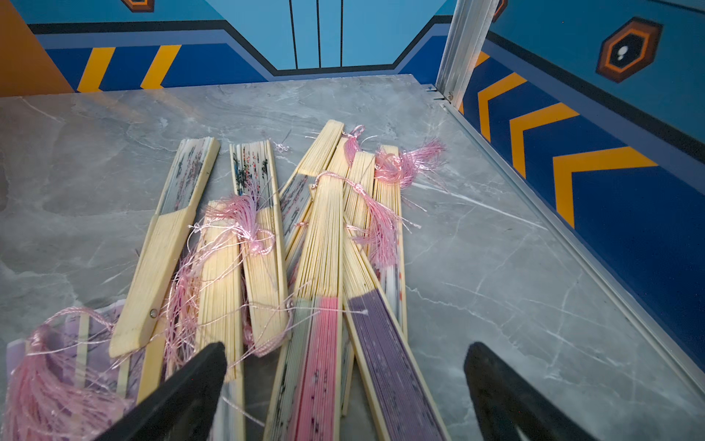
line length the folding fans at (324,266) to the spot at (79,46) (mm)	445
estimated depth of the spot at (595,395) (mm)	147
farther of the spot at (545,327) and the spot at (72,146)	spot at (72,146)
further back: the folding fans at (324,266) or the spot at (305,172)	spot at (305,172)
